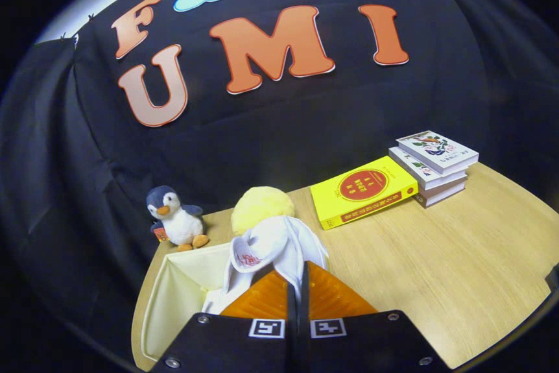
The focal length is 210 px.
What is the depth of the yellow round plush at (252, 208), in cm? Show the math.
Actual size ≈ 15.4 cm
Edges: (231, 216), (289, 196)
Size in pixels = √((289 − 231)² + (216 − 196)²) = 61 px
Depth = focal length × actual size / size in pixels = 210 × 15.4 / 61 = 53.0 cm
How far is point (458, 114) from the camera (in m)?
0.689
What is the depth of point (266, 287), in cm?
10.6
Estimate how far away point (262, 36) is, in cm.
52.1
